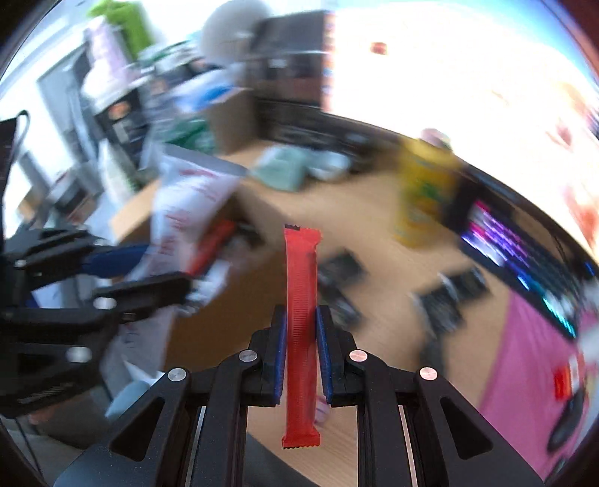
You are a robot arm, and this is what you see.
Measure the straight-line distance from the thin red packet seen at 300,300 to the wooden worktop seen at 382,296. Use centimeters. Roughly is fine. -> 21 cm
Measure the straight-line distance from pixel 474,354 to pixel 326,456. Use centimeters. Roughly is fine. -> 22 cm
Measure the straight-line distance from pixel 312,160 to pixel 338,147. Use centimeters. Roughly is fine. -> 6 cm
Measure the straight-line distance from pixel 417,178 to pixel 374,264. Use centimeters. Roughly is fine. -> 14 cm
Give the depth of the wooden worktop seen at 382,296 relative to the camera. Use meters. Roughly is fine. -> 0.29 m
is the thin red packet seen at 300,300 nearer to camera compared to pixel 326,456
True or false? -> true
